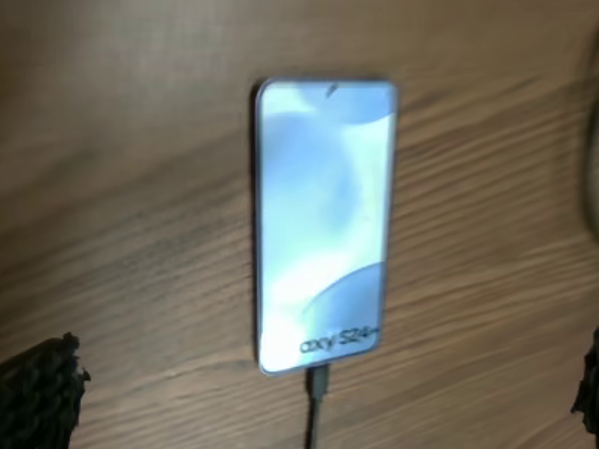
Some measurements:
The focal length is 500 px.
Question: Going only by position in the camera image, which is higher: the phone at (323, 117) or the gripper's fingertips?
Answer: The phone at (323, 117).

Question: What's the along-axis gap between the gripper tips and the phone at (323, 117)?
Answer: 16.3cm.

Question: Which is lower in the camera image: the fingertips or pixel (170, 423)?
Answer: Pixel (170, 423).

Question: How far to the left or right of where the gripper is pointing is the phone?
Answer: 0.4cm to the right.

